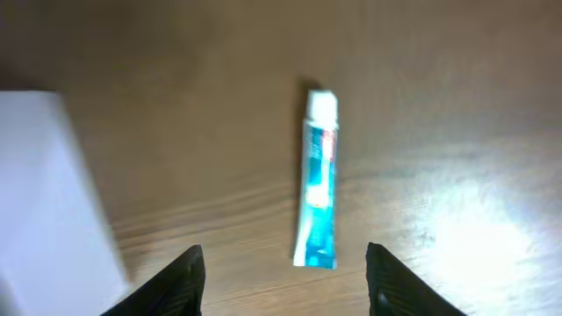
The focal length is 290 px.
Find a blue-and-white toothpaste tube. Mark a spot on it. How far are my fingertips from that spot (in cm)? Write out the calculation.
Where the fingertips would meet: pixel (277, 261), depth ~ 9.5 cm
Blue-and-white toothpaste tube: pixel (320, 179), depth ~ 20.6 cm
Ahead = object depth - fingertip depth = 20.6 - 9.5 = 11.1 cm
Right of the fingertips ~ 3.0 cm
Down from the fingertips ~ -1.9 cm
Distance = sqrt(ahead**2 + right**2 + down**2) = sqrt(11.1**2 + 3.0**2 + (-1.9)**2) = 11.7 cm
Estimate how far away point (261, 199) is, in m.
0.23
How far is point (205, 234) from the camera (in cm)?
24.9
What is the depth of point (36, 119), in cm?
21.6
